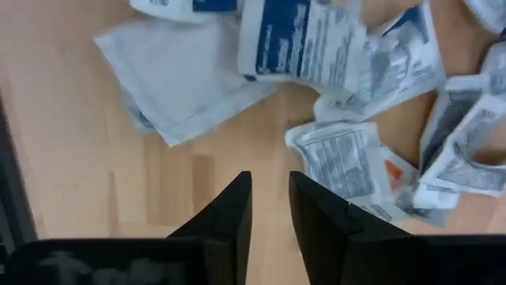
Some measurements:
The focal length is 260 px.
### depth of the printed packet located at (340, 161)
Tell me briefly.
13.5 cm from the camera.

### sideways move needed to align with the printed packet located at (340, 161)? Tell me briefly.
From here, 3.6 cm to the right.

